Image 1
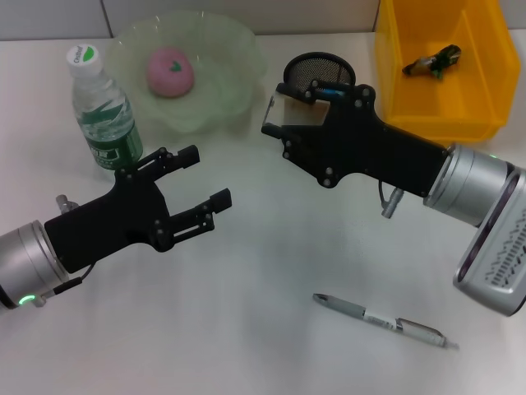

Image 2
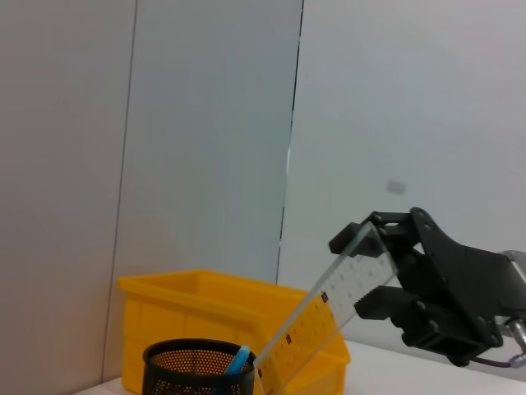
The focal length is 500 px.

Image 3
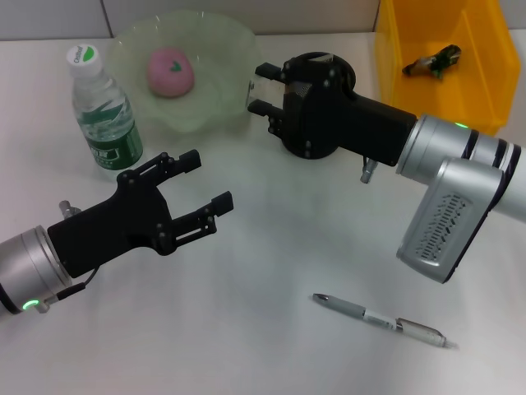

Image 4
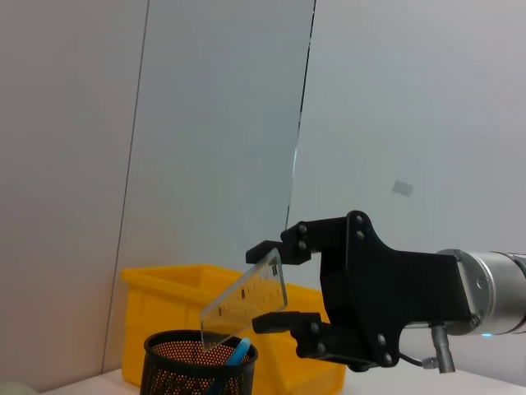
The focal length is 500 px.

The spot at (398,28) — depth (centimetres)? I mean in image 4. 85.9 cm
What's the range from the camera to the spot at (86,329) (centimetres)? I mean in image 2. 54.7 cm
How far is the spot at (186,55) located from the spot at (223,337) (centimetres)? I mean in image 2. 37.6 cm
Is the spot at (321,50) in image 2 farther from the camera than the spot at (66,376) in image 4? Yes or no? yes
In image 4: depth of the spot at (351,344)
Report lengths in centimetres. 26.3 cm
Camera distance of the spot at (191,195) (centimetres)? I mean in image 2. 68.9 cm
